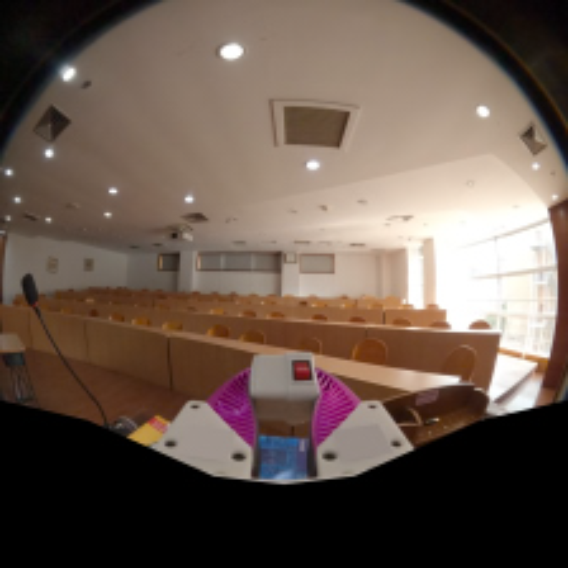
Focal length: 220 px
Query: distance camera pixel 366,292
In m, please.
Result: 6.866 m
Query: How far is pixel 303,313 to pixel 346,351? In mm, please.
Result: 1490 mm
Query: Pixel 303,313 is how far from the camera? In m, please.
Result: 4.061 m
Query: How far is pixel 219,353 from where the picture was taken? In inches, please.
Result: 84.3 in
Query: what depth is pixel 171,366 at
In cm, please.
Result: 236.9 cm
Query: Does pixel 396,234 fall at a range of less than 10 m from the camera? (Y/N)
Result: Y
